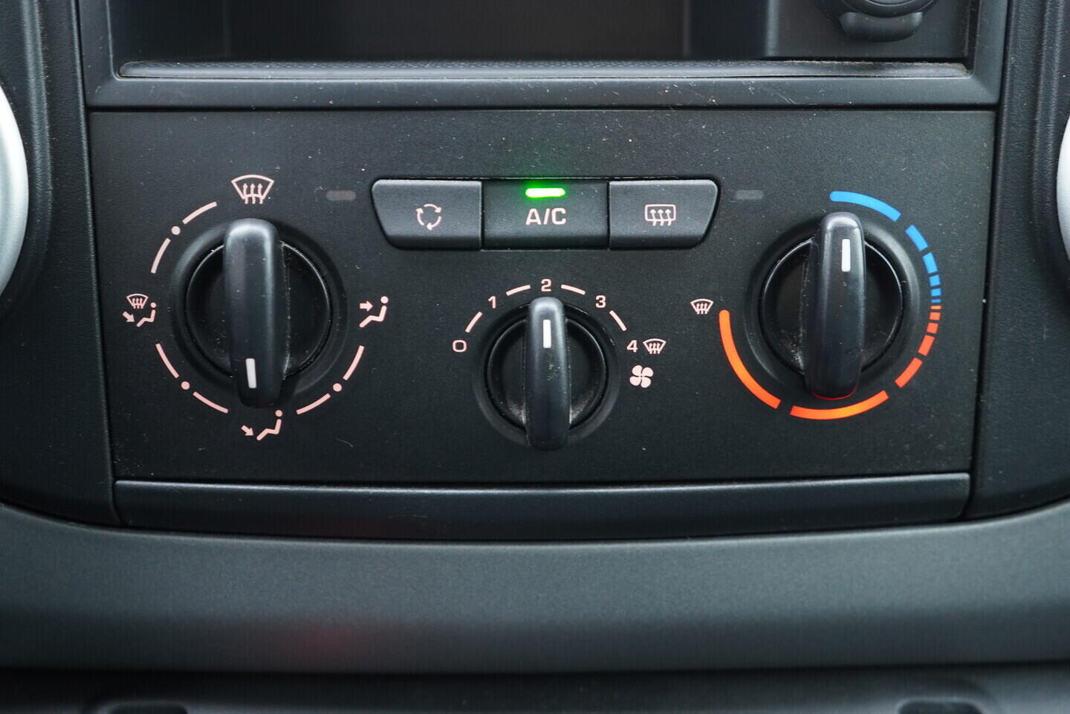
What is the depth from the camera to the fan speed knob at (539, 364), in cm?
24.5
